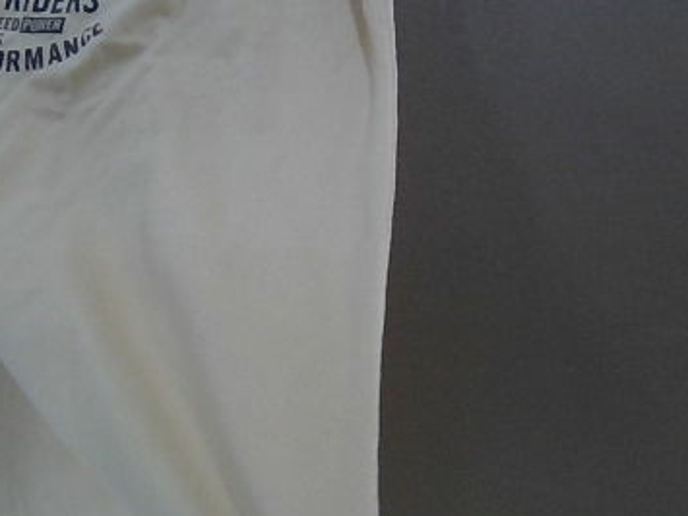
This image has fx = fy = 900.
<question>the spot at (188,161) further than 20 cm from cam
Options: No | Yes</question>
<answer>Yes</answer>
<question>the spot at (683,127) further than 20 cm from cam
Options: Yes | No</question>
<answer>Yes</answer>
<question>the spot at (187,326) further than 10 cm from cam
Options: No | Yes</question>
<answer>Yes</answer>
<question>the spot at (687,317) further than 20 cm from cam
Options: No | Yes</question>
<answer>Yes</answer>
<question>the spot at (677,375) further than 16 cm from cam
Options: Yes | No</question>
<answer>Yes</answer>
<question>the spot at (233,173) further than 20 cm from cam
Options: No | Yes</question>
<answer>Yes</answer>
